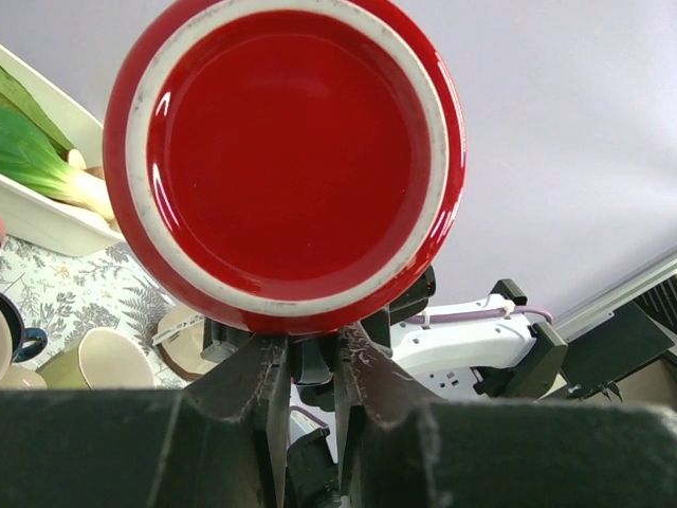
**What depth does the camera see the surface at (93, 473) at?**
The depth is 30 mm.

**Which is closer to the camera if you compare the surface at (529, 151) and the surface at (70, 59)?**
The surface at (70, 59) is closest.

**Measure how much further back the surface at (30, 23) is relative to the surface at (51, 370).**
Just about 303 mm.

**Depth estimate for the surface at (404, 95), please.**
Maybe 105 mm.

